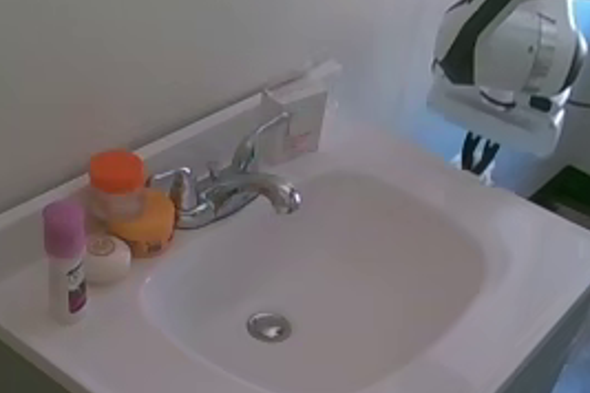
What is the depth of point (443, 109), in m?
1.262
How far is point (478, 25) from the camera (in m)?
0.991
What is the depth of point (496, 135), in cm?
124.8
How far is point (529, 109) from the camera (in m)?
1.190
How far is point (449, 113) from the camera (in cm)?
126.1
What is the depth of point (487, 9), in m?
0.970
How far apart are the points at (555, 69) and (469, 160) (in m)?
0.263
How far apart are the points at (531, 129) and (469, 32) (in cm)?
25.3
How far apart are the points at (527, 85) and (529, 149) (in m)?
0.180
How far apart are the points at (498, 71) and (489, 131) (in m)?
0.204
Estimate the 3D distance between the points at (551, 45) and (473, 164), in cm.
29.1
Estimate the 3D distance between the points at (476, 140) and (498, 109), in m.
0.064
